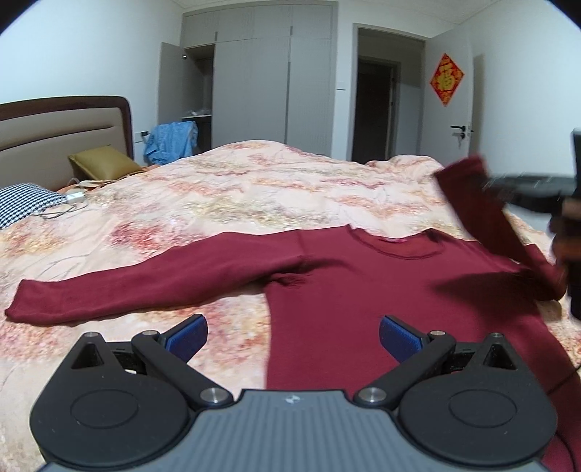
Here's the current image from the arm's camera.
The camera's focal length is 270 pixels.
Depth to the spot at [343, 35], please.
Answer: 209.7 cm.
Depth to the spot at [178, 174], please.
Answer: 99.6 cm.
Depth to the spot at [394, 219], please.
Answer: 61.0 cm.
